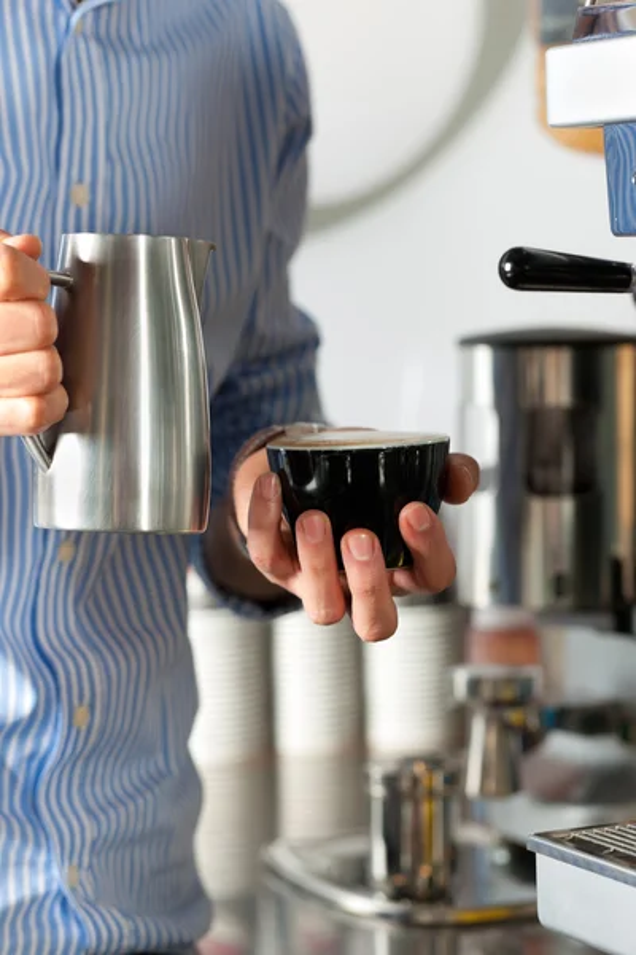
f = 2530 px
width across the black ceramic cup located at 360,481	0.3 feet.
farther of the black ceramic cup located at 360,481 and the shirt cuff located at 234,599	The shirt cuff.
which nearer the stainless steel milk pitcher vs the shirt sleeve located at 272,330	The stainless steel milk pitcher.
